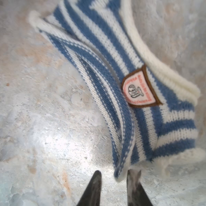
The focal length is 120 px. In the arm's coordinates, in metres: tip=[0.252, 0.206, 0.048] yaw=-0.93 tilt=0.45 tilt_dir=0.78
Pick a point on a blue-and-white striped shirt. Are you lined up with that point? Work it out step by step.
Blue-and-white striped shirt: pixel (131, 92)
Going straight down, the gripper lands at: (112, 160)
Error right in the picture ≈ 0.019 m
Error up in the picture ≈ 0.066 m
Picture right, in the arm's axes = (cos(yaw), sin(yaw)) = (cos(-0.93), sin(-0.93)) = (0.598, -0.802)
Picture up, in the arm's axes = (-sin(yaw), cos(yaw)) = (0.802, 0.598)
Move = error right × picture right + error up × picture up = 0.019 × (0.598, -0.802) + 0.066 × (0.802, 0.598) = (0.064, 0.024) m
New position = tip + move = (0.252, 0.206) + (0.064, 0.024) = (0.316, 0.230) m
Length of the move = √(0.064² + 0.024²) = 0.068 m
Lined up (within 0.02 m)? 0.068 ≥ 0.02, so no
